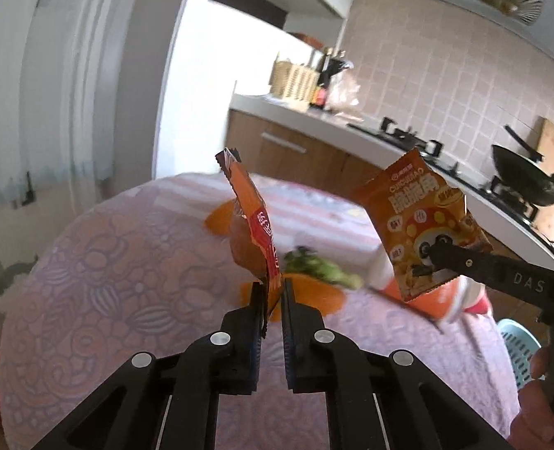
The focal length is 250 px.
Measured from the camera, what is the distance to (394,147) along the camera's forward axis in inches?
22.39

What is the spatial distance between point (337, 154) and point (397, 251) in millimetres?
434

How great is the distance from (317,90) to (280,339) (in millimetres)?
952

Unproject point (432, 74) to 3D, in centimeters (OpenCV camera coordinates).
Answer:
(66.3, -64.0, 78.6)

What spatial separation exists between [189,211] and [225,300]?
0.417 ft

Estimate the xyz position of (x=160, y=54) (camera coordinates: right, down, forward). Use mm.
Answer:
(-292, -431, 484)

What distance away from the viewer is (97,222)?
22.2cm

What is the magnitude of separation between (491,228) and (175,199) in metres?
0.598

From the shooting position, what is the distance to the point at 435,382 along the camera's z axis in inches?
1.91

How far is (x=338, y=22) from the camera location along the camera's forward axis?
90.8cm

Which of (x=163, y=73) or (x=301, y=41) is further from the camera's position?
(x=301, y=41)

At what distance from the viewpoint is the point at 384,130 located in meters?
0.772

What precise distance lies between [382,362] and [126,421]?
0.237ft

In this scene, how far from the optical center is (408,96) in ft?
2.925

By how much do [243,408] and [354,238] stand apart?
0.870ft

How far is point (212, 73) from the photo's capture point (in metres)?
0.598

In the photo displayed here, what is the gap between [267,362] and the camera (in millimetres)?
164

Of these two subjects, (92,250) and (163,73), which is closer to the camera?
(92,250)

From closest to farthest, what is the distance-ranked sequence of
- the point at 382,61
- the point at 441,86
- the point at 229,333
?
the point at 229,333
the point at 441,86
the point at 382,61

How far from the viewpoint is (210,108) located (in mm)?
663

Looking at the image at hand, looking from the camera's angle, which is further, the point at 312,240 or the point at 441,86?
the point at 441,86

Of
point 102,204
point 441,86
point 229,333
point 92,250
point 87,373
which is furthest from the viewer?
point 441,86

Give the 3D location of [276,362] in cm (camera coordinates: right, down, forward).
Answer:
(0.0, 10.0, 16.7)
